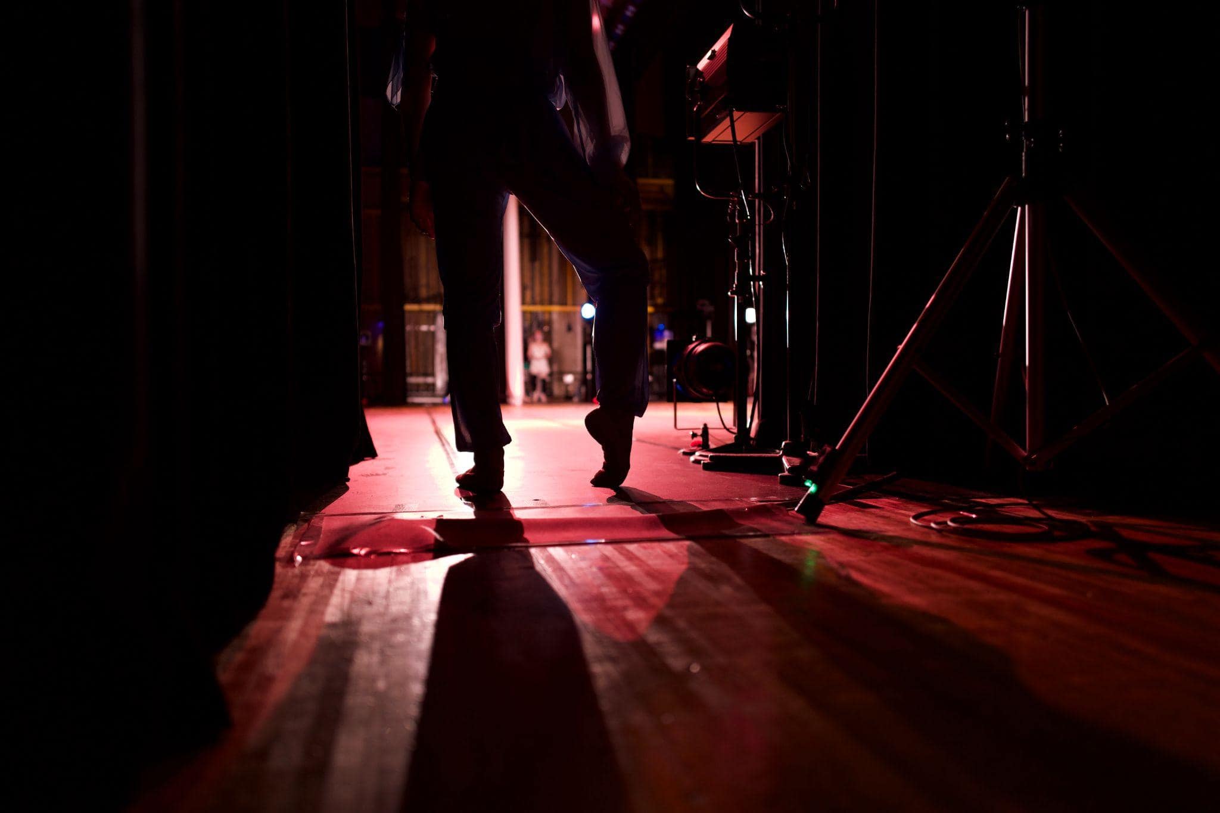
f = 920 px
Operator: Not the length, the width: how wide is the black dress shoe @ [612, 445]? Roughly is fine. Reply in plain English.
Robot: About 0.1m.
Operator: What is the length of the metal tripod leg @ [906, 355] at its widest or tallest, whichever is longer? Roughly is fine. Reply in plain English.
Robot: 0.9m, roughly.
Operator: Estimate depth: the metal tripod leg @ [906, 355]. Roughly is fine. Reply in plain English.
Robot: I'd estimate 2.1m.
